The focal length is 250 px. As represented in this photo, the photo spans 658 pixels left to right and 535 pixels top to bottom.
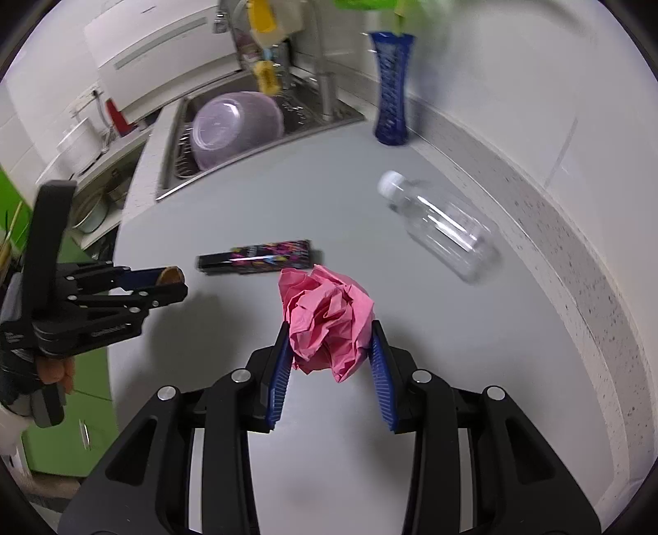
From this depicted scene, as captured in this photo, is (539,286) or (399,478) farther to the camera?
(539,286)

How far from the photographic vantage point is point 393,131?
0.326m

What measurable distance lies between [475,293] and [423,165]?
196mm

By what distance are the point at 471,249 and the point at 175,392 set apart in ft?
0.893

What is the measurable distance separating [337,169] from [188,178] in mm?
249

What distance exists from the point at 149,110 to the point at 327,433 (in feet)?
4.000

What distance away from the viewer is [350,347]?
117 millimetres

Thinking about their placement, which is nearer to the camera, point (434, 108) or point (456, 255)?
point (456, 255)

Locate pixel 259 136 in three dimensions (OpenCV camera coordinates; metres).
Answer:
(-0.125, -0.235, 0.400)

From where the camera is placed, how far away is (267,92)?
47.0 centimetres

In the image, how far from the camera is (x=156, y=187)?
373 mm

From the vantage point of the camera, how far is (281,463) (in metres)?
0.156

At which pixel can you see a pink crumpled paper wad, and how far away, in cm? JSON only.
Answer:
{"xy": [325, 317], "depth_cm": 11.5}

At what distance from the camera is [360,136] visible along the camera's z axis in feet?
1.202

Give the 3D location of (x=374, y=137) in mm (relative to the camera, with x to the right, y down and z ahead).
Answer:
(73, -207, 362)

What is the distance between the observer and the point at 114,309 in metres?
0.125

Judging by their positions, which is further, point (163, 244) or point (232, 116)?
point (232, 116)

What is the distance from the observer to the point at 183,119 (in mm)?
589
